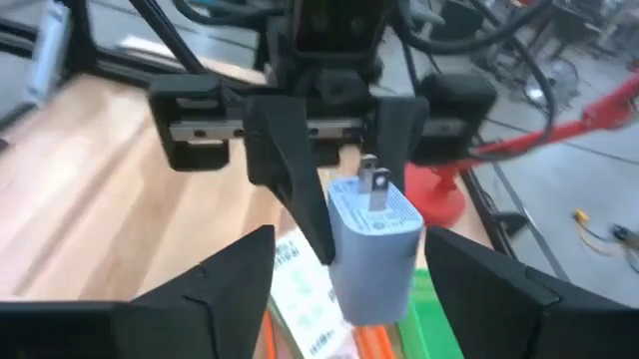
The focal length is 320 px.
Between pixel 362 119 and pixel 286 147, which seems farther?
pixel 362 119

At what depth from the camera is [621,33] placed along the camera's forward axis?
142.87 inches

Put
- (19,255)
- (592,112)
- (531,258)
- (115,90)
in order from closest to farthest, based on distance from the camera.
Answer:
(19,255)
(592,112)
(115,90)
(531,258)

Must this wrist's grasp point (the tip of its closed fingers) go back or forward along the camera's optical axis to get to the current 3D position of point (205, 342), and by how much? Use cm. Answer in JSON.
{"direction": "back", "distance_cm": 5.2}

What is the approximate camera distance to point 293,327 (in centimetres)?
28.2

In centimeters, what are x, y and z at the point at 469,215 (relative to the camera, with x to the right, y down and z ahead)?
(26.3, 6.0, 57.2)

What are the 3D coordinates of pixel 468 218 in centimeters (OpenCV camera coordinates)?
(25.8, 6.5, 56.5)

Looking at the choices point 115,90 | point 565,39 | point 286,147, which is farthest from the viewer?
point 565,39

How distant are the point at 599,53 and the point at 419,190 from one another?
476.1 centimetres

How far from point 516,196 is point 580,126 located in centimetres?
219.8

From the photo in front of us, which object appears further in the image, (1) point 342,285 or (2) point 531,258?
(2) point 531,258

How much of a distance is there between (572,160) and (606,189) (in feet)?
1.275

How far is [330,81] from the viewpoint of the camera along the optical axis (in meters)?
0.174

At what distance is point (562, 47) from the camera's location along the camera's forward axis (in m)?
3.894

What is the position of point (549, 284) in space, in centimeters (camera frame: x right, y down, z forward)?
(4.7, 2.1, 6.6)

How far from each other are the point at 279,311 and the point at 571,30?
4.978m

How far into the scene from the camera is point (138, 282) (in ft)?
1.078

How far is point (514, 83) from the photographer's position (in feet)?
12.579

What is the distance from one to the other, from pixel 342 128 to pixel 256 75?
572mm

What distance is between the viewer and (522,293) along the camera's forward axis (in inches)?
2.47

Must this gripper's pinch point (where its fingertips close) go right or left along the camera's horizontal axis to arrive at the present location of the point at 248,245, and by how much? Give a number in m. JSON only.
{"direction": "left", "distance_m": 0.030}

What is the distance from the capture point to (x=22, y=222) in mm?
336

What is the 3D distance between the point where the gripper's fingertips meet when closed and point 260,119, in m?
0.078

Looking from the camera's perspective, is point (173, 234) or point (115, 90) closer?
point (173, 234)

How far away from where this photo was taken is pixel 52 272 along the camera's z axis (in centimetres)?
31.1

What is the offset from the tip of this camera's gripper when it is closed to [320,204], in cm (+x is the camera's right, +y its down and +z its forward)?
(-1.1, -0.9, 2.9)
